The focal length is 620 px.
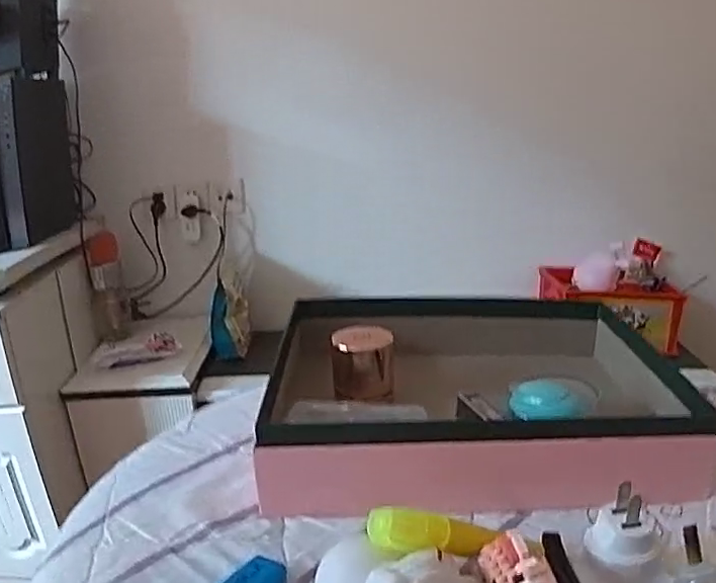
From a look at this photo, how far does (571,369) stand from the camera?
0.53 m

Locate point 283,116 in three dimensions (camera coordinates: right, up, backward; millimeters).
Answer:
(-178, 430, -1473)

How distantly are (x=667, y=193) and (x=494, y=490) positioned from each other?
1468mm

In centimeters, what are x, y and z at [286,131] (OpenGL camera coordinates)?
(-17.1, 39.5, -148.1)

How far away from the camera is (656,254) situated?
1.55 metres

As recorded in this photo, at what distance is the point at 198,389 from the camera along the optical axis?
4.141ft

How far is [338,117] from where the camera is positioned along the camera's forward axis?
1.48 meters

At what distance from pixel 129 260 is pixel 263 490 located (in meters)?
1.31

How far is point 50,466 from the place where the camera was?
1.14 meters

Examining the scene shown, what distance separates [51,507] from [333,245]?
2.940 ft

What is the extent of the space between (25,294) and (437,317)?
2.952 feet

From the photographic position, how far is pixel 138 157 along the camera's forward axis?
1.48 meters

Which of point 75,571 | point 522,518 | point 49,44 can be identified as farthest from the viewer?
point 49,44

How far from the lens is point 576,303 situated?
0.55 m

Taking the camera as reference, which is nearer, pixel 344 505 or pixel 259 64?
pixel 344 505

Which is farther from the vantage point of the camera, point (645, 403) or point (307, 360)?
point (307, 360)

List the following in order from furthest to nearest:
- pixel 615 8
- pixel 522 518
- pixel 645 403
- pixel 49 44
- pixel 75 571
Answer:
pixel 615 8 > pixel 49 44 > pixel 645 403 > pixel 522 518 > pixel 75 571

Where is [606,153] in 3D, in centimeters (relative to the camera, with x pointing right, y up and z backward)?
(62.9, 38.3, -150.8)

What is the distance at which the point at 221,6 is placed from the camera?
1.40 m

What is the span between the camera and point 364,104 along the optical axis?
147.2 cm

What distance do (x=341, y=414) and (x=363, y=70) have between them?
1.23 m

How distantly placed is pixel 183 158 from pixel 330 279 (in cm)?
48.1

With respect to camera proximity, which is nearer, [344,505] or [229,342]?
[344,505]
